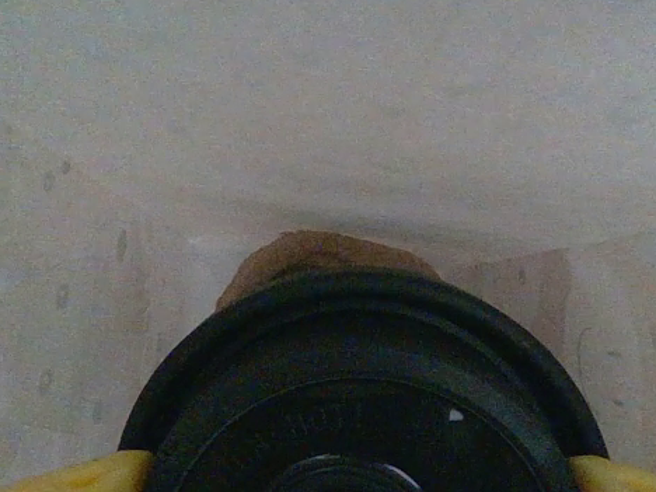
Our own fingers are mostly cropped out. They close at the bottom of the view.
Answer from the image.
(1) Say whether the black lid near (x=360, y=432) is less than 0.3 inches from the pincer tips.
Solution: nope
